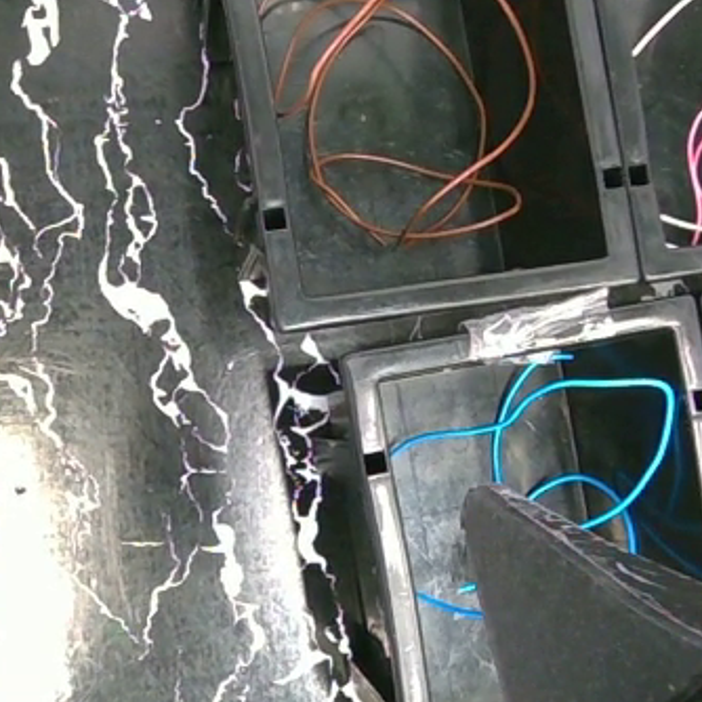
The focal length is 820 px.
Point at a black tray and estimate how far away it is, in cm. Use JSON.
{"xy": [398, 99], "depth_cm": 33.3}
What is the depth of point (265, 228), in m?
0.251
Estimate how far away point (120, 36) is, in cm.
32.8
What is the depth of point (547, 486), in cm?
33.0
